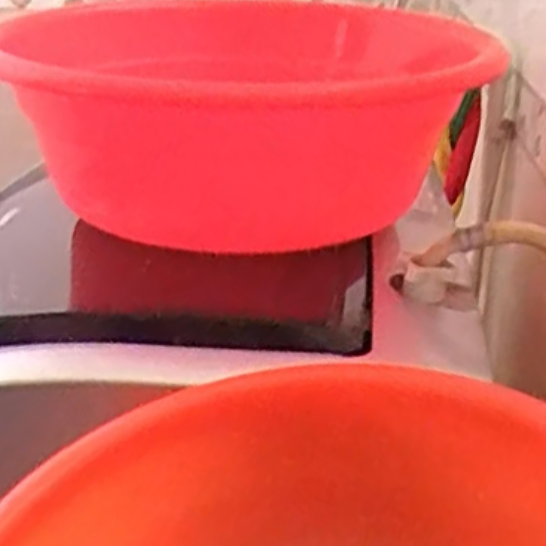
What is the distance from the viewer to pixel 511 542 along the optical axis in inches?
19.54

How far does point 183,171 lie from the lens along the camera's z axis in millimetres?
614

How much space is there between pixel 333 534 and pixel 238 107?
270 millimetres

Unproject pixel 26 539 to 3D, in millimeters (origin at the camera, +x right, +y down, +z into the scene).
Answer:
(-151, 162, 533)

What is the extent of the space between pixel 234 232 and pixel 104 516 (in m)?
0.223

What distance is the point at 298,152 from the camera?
1.902 ft

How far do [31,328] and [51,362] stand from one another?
33 millimetres

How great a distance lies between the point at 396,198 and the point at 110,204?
21.5cm

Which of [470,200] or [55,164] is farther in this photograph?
[470,200]

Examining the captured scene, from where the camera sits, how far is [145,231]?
0.667 meters

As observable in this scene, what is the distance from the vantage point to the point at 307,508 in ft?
1.809

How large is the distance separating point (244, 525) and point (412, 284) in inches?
8.31

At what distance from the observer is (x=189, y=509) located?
55.4cm

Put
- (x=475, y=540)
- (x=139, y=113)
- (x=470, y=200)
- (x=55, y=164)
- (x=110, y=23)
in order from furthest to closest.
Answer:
1. (x=470, y=200)
2. (x=110, y=23)
3. (x=55, y=164)
4. (x=139, y=113)
5. (x=475, y=540)

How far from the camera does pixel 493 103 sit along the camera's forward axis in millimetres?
1055

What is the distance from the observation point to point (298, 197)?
625mm

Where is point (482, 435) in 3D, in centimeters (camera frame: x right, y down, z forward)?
(11.9, 9.2, 50.4)

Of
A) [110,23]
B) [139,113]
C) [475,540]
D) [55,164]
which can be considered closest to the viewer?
[475,540]

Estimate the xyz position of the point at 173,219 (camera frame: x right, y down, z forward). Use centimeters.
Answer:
(-7.2, -3.8, 64.5)

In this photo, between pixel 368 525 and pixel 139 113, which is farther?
pixel 139 113

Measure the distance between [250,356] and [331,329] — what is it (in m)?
0.056

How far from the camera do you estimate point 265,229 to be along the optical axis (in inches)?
25.70

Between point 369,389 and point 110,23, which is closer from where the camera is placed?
point 369,389
